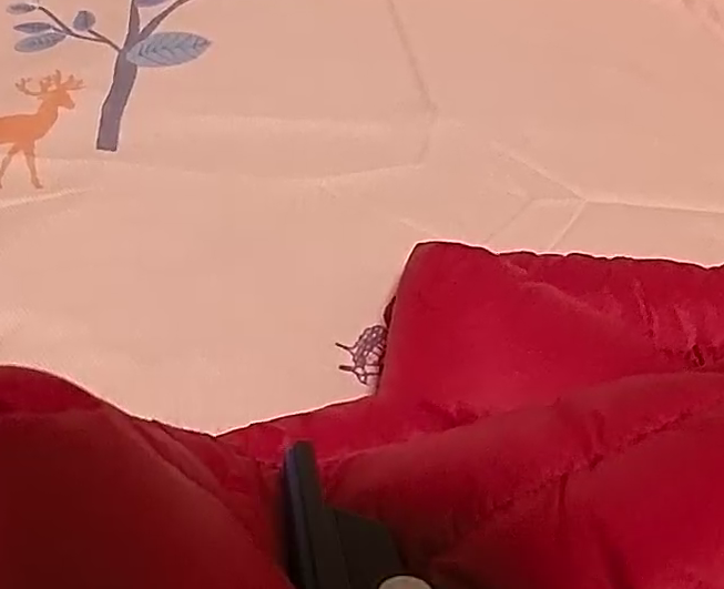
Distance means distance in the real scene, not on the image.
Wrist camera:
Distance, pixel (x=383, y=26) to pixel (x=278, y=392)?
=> 21.9cm.
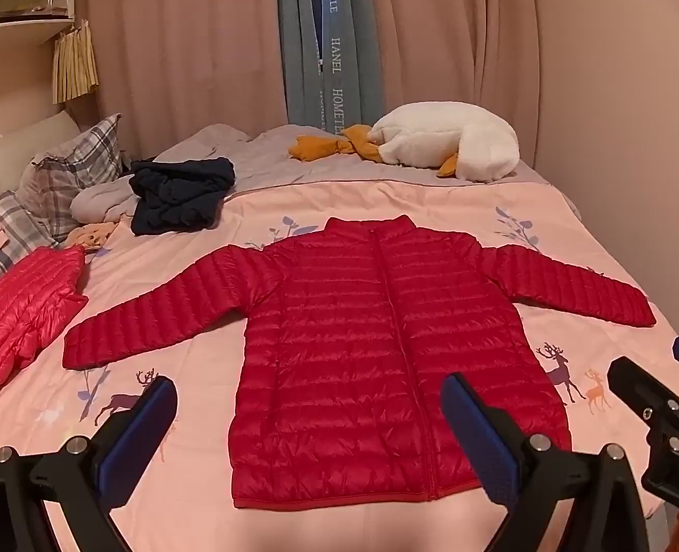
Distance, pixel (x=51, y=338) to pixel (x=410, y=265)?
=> 69.9cm.
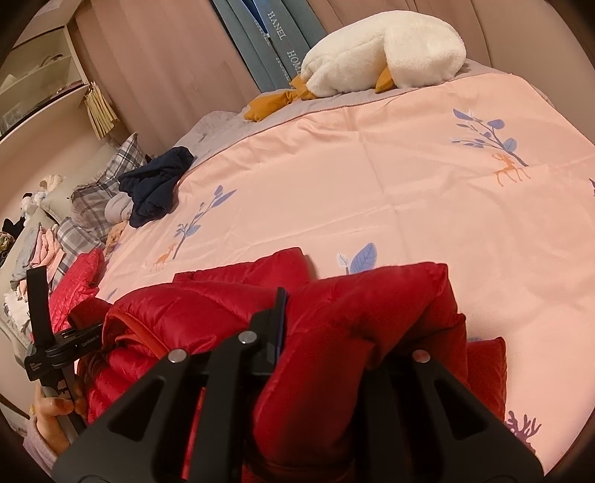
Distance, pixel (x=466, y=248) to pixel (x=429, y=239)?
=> 3.9cm.
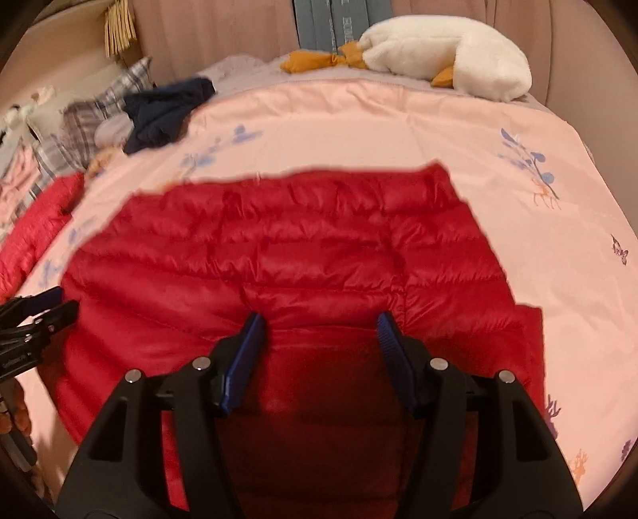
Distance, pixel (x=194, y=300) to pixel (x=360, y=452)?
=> 10.3cm.
